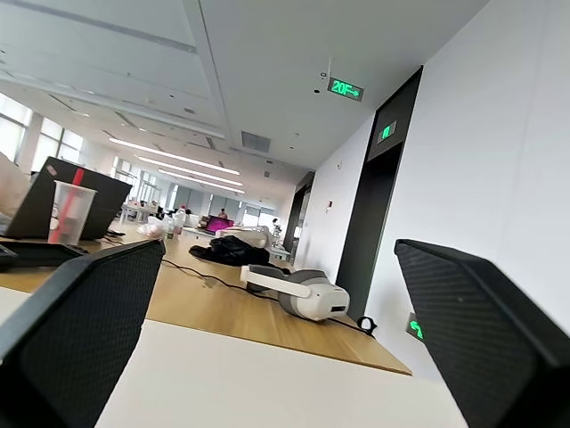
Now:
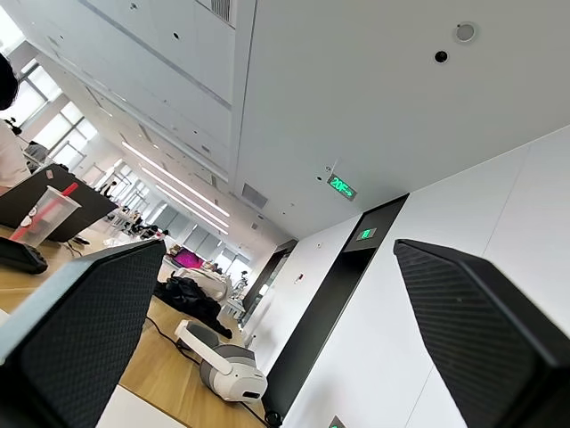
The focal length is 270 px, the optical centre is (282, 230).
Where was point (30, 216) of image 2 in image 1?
[55, 217]
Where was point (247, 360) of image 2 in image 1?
[320, 279]
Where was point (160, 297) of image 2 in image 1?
[211, 259]
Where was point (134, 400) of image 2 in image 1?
[233, 341]
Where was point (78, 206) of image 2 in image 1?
[95, 192]
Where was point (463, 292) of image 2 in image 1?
on the gripper
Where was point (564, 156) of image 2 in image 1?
out of view
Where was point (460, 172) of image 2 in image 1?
[476, 16]
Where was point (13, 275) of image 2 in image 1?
hidden
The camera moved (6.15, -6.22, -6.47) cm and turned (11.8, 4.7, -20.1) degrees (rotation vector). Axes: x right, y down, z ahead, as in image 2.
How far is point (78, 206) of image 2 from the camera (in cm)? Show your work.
Match in image 1: (95, 192)
Lens distortion: small
Corrected for the turn = (95, 192) rotated by (-11.8, -4.7, 20.1) degrees = (84, 179)
Shift in y = 179 - 206 = -27 px
Pixels from centre = 179 - 230 = -51 px
Depth = (focal length * move down - pixels from centre * move ahead) / shift = (270 * (-6.22) - (-51) * (-6.47)) / (-27) = (-1679.4 - 329.97) / (-27) = -2009.37 / (-27) = 74.4 cm
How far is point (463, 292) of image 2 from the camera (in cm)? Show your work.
Match in image 1: it moves with the camera, so can't triangulate
Depth: about 6.4 cm
